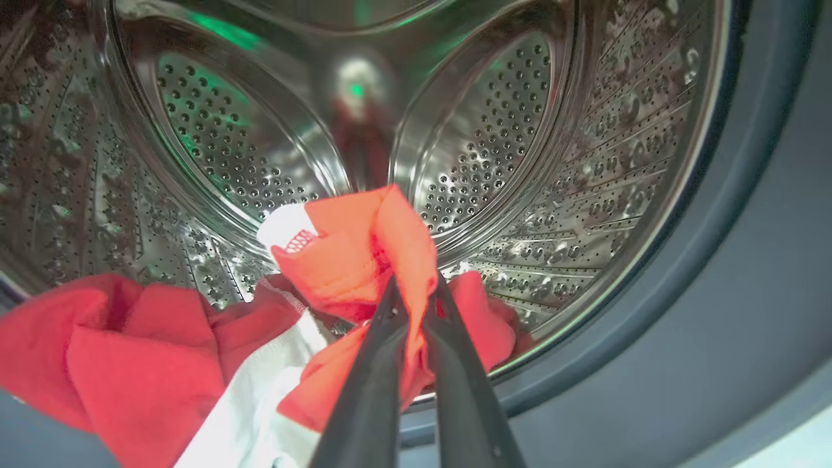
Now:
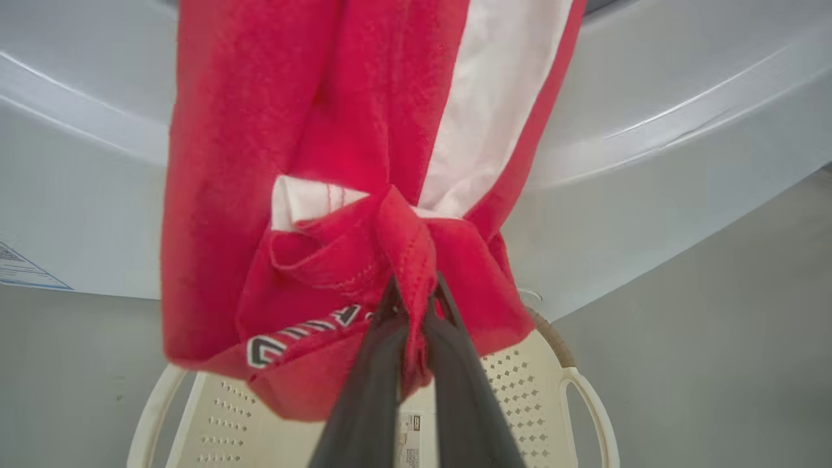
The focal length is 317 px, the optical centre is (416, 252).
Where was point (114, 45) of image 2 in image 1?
out of view
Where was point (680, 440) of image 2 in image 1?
out of view
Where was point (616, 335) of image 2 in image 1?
out of view
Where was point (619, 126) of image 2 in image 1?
out of view
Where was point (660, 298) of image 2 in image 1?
out of view
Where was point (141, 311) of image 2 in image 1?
out of view
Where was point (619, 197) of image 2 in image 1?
out of view
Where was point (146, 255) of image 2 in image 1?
out of view
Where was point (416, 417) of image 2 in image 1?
out of view
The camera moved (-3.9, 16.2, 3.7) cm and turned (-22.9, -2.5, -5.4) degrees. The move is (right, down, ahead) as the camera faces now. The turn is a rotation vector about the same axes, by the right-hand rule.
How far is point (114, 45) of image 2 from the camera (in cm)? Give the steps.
Match in image 1: out of view, so can't triangulate
Depth by eye ≈ 12.5 cm
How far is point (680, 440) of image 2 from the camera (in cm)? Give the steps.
Match in image 1: out of view, so can't triangulate
Depth by eye ≈ 42.8 cm
